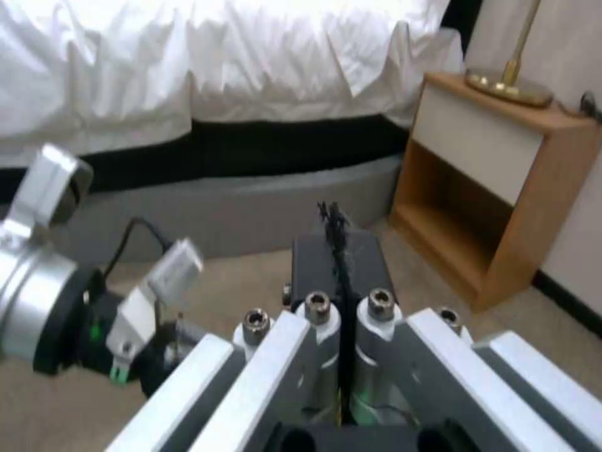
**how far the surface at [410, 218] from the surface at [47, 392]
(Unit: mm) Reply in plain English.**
The distance of the surface at [410, 218] from the surface at [47, 392] is about 1085 mm.

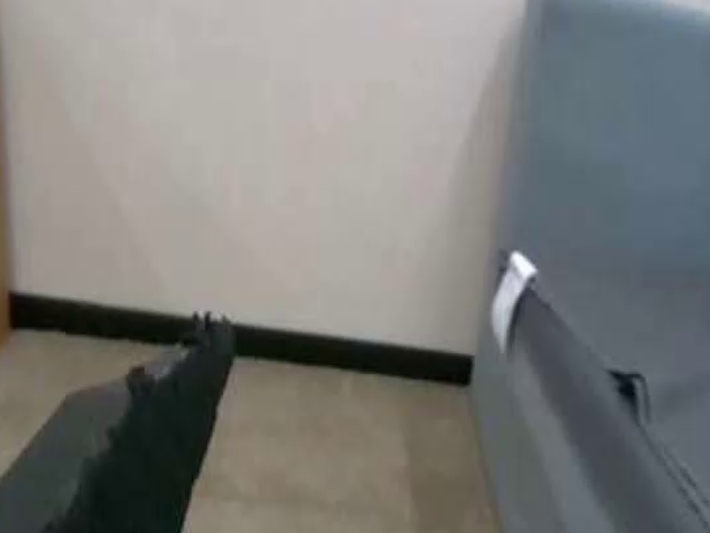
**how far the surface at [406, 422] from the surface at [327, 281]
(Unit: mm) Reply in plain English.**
The distance of the surface at [406, 422] from the surface at [327, 281] is about 250 mm.

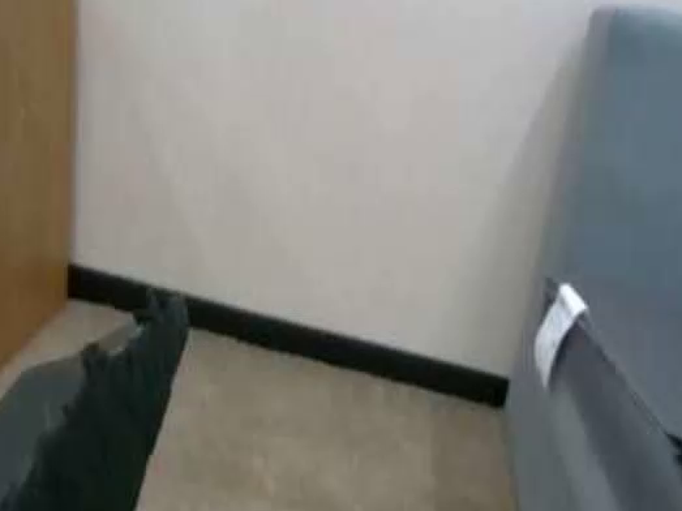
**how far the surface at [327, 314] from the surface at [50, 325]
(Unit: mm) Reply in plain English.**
The distance of the surface at [327, 314] from the surface at [50, 325] is about 479 mm.

